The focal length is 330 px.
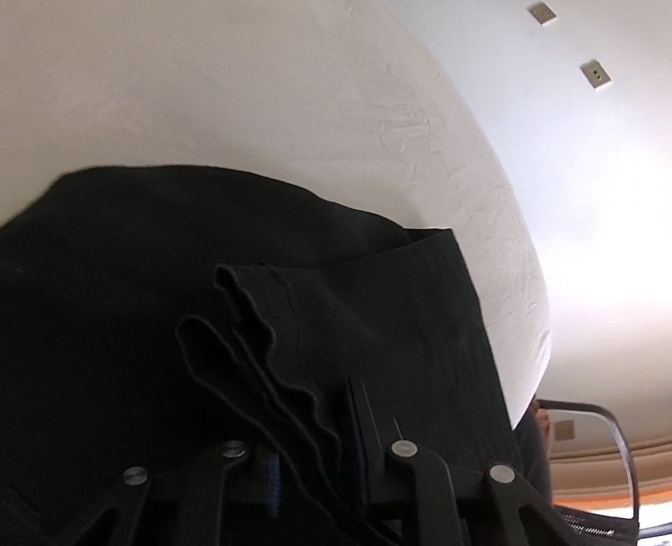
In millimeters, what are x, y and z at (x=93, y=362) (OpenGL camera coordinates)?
(-87, -31, -90)

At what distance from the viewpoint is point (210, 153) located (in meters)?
0.179

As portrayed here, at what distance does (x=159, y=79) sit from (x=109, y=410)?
7.97 inches

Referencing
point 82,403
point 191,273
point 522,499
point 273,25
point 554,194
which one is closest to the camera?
point 522,499

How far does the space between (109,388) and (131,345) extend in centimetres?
1.8

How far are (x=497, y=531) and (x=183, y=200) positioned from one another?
16.0cm

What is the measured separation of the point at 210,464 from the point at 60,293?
87 mm

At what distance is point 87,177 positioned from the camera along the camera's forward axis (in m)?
0.114

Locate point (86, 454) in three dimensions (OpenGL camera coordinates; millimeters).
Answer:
(-88, -63, -77)

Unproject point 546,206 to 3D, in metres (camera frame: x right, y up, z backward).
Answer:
(0.663, 0.220, -0.863)

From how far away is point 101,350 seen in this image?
0.306 feet

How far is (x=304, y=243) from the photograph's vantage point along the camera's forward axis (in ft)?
0.506

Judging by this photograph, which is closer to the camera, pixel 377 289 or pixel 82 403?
pixel 82 403

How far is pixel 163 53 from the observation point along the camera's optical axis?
0.178m

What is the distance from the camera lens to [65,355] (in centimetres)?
8.5

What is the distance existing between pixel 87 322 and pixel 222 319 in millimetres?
54

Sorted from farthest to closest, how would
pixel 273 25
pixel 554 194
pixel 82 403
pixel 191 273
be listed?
pixel 554 194
pixel 273 25
pixel 191 273
pixel 82 403

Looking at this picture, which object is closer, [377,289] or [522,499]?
[522,499]

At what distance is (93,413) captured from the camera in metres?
0.084

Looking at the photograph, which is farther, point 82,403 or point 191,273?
point 191,273

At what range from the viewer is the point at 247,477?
0.070 meters

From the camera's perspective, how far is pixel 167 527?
0.053 m

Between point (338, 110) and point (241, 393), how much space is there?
0.261 meters
